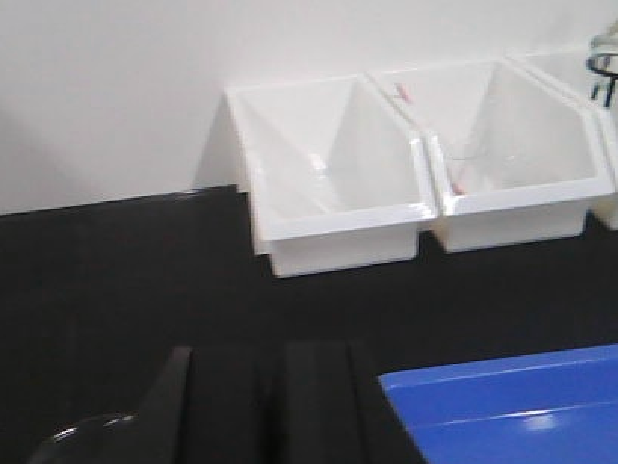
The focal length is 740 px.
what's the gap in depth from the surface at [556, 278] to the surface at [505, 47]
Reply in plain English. Approximately 18.2 cm.
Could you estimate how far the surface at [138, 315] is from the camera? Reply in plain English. Around 62.6 cm.
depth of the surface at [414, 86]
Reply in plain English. That's 81.3 cm.
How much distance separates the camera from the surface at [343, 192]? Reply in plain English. 80.1 cm.
